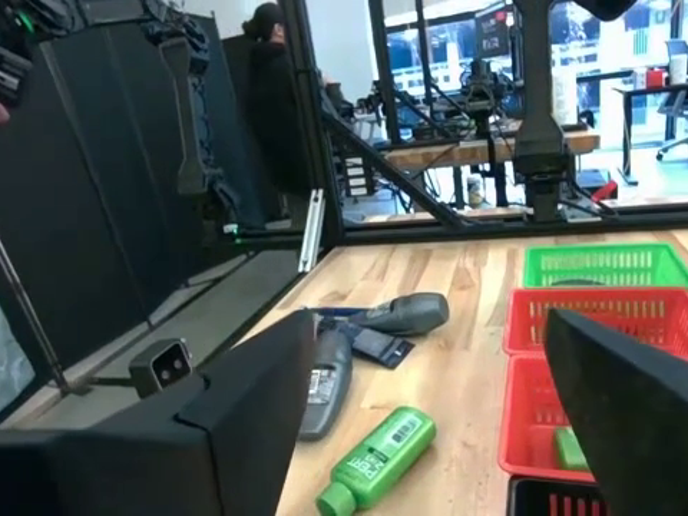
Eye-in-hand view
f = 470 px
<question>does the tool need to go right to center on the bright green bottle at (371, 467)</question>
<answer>nope</answer>
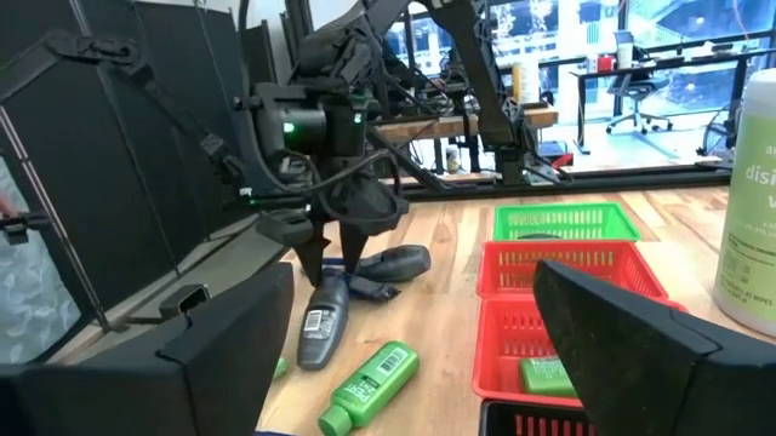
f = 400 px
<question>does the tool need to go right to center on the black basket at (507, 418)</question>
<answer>yep</answer>
